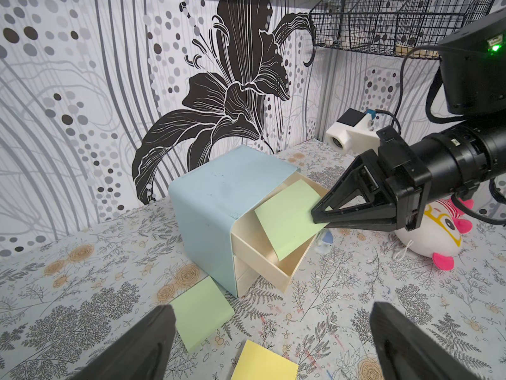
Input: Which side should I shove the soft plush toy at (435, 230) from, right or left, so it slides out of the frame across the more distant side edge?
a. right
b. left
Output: a.
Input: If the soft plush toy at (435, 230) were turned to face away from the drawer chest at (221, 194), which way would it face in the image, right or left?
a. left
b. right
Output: b.
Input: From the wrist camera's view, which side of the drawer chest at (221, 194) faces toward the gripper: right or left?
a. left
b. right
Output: b.
